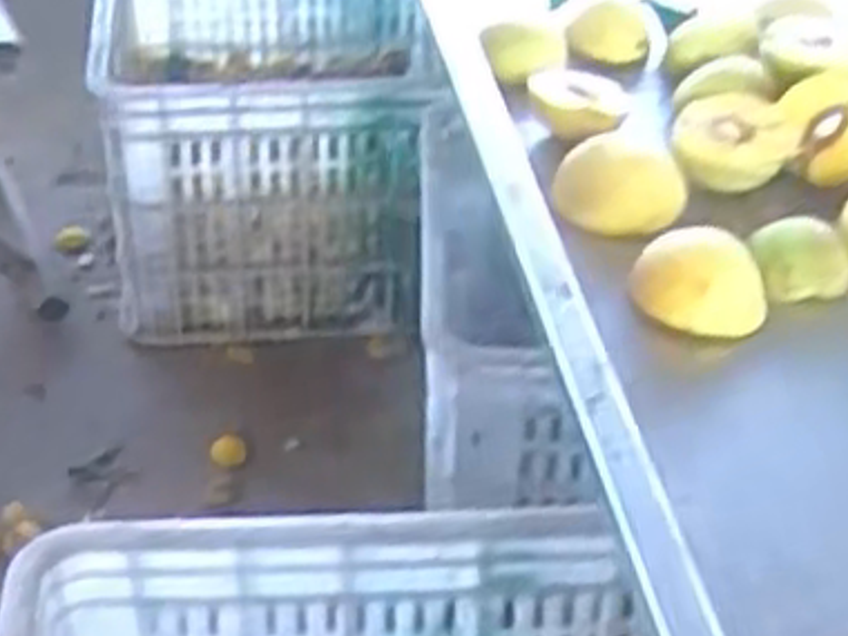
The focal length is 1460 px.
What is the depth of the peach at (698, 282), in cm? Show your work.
Opposite edges: (629, 282), (764, 282)
True size ≈ 7.2 cm
Size in pixels = 764 - 629 = 135 px
Distance = focal length × true size / size in pixels = 1460 × 7.2 / 135 = 77.9 cm
